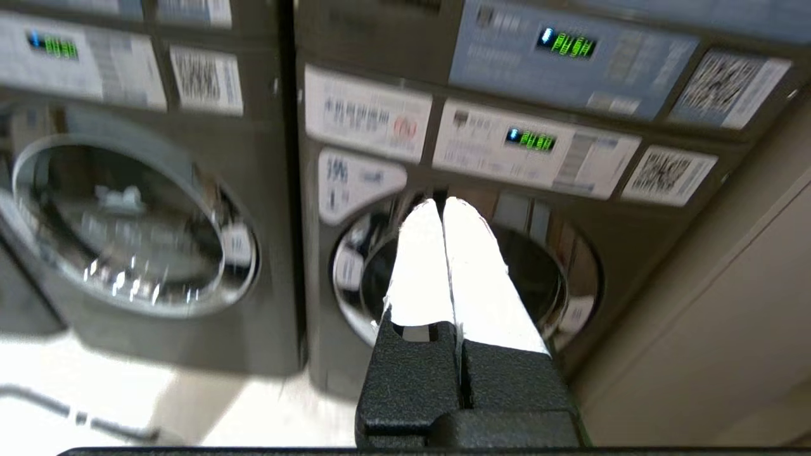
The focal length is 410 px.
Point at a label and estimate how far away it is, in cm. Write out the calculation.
Pixel: (364, 114)
Edges: (305, 101), (426, 129)
Span in pixels = sqrt((426 - 305)^2 + (129 - 101)^2) = 124 px
Real span ≈ 18.9 cm
Distance = focal length * real span / span in pixels = 410 * 18.9 / 124 = 62.5 cm
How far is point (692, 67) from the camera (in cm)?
50.8
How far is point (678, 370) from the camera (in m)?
0.905
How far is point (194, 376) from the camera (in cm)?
122.8
